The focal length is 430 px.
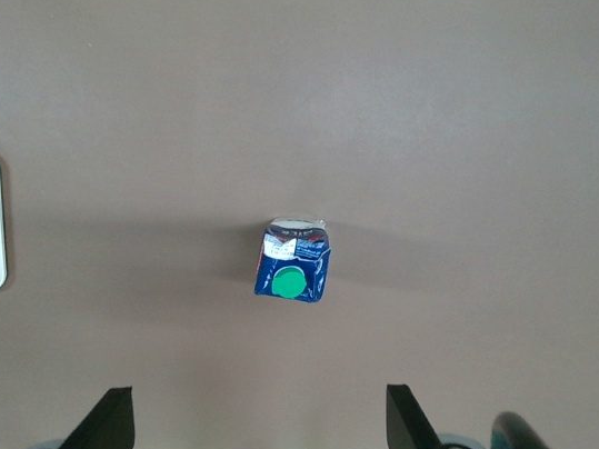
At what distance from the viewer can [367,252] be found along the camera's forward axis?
628mm

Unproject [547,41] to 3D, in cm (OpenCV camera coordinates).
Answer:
(32.6, -24.1, 57.7)

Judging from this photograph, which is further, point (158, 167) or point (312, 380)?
point (312, 380)

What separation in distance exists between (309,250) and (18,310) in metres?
0.49

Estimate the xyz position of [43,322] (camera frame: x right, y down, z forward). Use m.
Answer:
(-0.405, 0.156, 0.661)

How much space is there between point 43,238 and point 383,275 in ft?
1.69

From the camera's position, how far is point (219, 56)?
0.59 m

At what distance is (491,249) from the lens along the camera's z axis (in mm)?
622

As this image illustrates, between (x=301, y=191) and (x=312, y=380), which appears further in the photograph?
(x=312, y=380)

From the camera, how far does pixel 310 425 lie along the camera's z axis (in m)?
0.67

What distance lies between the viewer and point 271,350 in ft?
2.15

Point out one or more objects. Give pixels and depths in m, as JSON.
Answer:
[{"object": "table", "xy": [259, 417], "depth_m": 0.675}]

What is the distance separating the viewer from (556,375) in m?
0.65

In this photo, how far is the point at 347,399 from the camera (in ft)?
2.18

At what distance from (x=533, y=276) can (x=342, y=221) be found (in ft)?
0.95

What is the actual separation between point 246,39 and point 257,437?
603 millimetres

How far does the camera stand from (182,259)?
2.095ft
